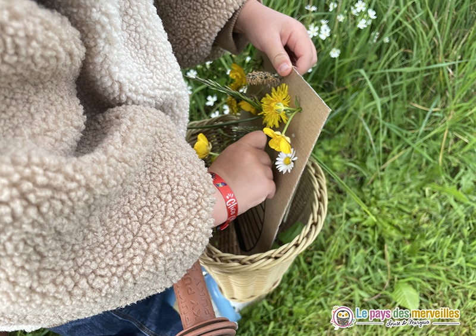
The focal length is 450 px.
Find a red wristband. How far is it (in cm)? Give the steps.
Position in the image: (227, 199)
Edges: (217, 174), (231, 220)
Span in the image = √((231 - 217)² + (220 - 174)²) = 48 px
True span ≈ 4.3 cm
Depth = focal length · true span / span in the image = 450 · 4.3 / 48 = 40.3 cm
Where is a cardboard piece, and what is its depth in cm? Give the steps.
Position in the image: (303, 144)
Edges: (250, 254), (312, 90)
Span in the image = √((312 - 250)² + (254 - 90)²) = 175 px
True span ≈ 17.4 cm
Depth = focal length · true span / span in the image = 450 · 17.4 / 175 = 44.7 cm
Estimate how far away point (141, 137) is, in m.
0.328
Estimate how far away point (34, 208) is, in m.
0.277
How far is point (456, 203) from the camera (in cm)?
63.4
